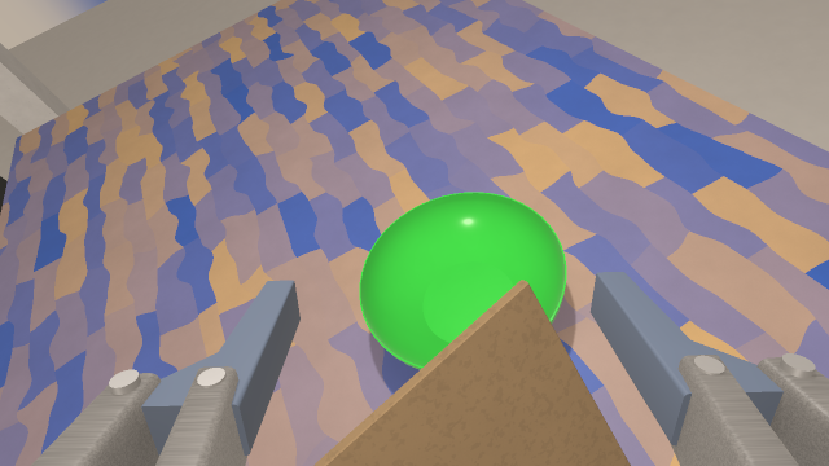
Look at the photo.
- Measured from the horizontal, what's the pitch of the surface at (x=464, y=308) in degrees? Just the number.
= 0
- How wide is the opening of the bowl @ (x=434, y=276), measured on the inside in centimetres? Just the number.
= 16
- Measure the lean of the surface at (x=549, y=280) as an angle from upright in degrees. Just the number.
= 40
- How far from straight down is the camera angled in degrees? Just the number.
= 41
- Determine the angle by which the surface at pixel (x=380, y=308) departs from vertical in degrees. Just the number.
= 35
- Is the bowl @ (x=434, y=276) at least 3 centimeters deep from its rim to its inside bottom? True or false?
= True.
